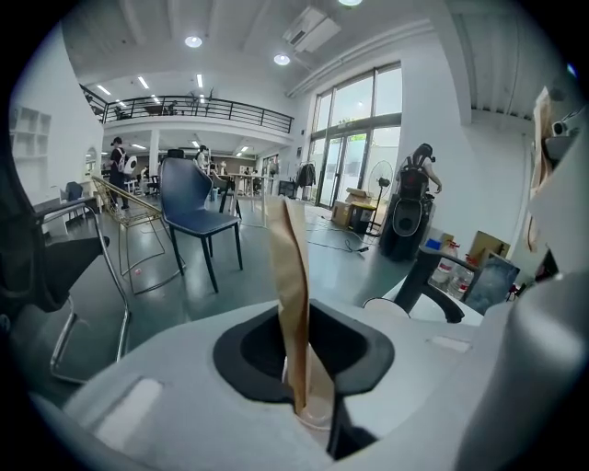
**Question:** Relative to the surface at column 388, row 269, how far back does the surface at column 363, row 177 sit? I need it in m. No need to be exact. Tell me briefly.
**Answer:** Something like 1.8 meters.

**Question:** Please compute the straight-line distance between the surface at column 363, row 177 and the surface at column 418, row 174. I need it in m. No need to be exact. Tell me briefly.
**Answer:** roughly 2.1 meters

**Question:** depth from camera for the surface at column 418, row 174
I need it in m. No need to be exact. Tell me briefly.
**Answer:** Maybe 1.3 meters.

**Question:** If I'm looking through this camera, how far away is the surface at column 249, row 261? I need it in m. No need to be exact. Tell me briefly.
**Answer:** Depth: 1.2 meters.

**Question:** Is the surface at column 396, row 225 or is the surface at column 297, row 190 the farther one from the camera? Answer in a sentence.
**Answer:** I think the surface at column 297, row 190.

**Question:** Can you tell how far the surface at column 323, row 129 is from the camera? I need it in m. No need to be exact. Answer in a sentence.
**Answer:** I'd say 4.2 meters.

